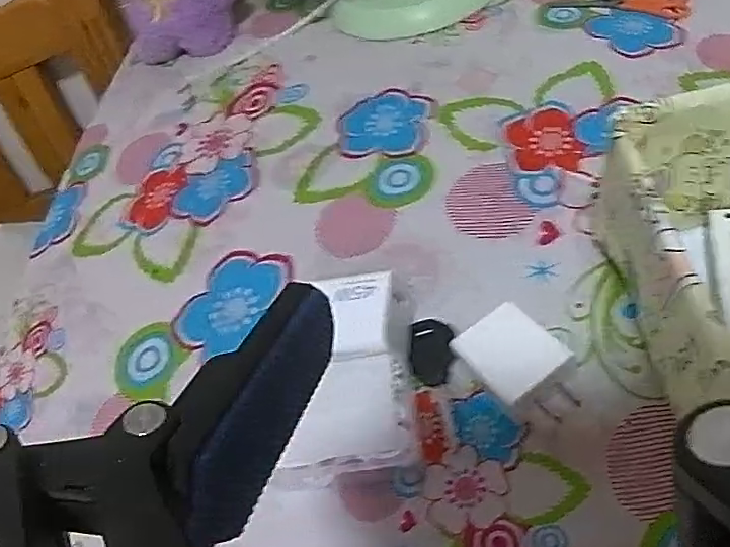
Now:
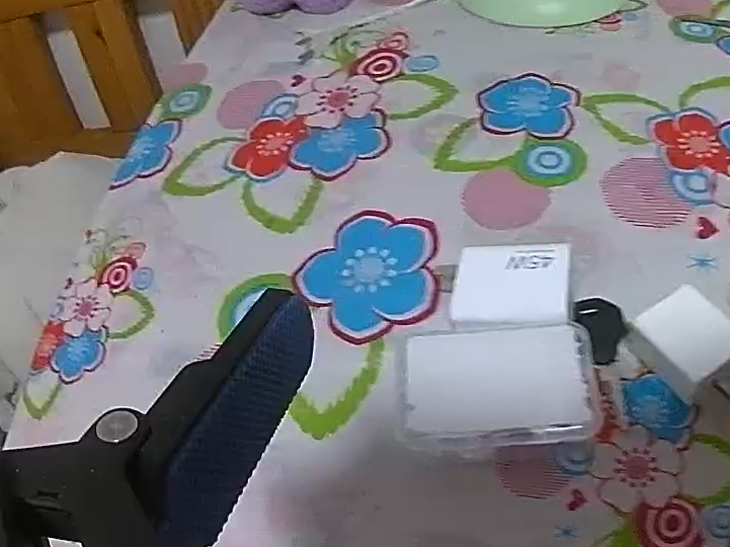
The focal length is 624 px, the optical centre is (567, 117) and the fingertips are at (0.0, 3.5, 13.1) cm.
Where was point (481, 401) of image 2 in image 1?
[317, 432]
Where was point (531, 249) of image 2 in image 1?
[356, 280]
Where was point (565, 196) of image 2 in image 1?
[411, 215]
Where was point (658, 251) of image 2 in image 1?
[497, 264]
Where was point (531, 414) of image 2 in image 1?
[357, 442]
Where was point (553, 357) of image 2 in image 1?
[373, 385]
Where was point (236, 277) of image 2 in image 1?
[129, 329]
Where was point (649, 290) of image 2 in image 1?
[481, 306]
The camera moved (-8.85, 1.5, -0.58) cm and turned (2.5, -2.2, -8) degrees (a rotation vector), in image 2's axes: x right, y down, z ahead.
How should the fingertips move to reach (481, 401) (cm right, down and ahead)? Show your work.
In image 1: (317, 432)
Lens distortion: too large to triangulate
Depth by eye ≈ 23.4 cm
Right of the camera ≈ -3.5 cm
Down from the camera ≈ 11.6 cm
Offset = (right, down, depth) − fingertips = (-3.5, 11.6, 23.4) − (0.0, 3.5, 13.1) = (-3.5, 8.1, 10.3) cm
Between the fingers? no
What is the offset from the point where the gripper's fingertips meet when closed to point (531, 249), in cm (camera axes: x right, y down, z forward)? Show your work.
In image 1: (356, 280)
Lens distortion: too large to triangulate
Depth by eye ≈ 30.2 cm
Right of the camera = (x − centre x) × depth / focal length = (531 − 567) × 30.2 / 624 = -1.7 cm
Down from the camera = (y − centre y) × depth / focal length = (249 − 117) × 30.2 / 624 = 6.4 cm
Offset = (right, down, depth) − fingertips = (-1.7, 6.4, 30.2) − (0.0, 3.5, 13.1) = (-1.7, 2.9, 17.1) cm
Between the fingers? no
